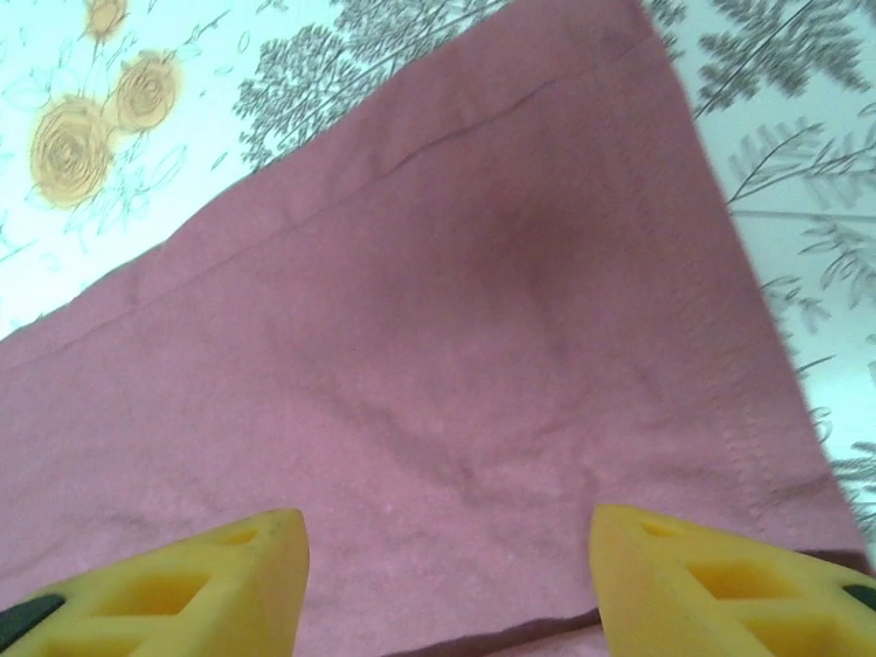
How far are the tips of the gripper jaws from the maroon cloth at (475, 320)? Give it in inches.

About 3.2in.

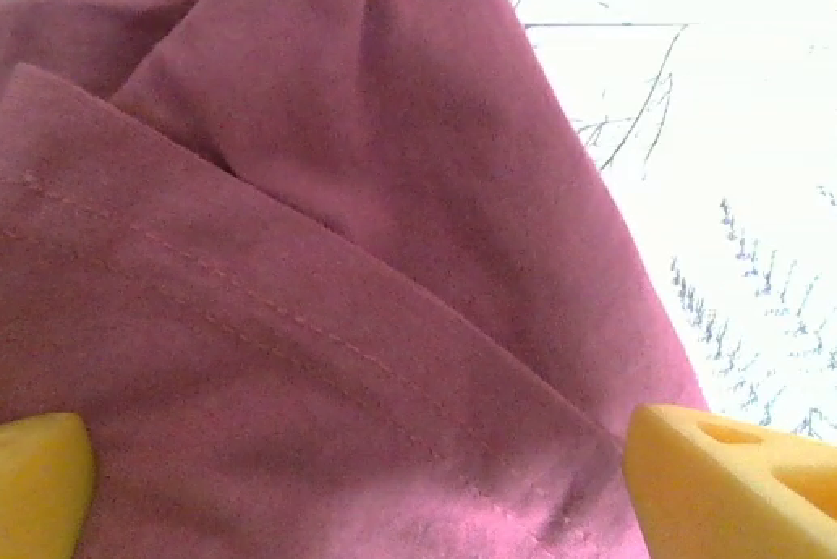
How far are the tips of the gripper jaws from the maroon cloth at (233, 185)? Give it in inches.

About 1.7in.

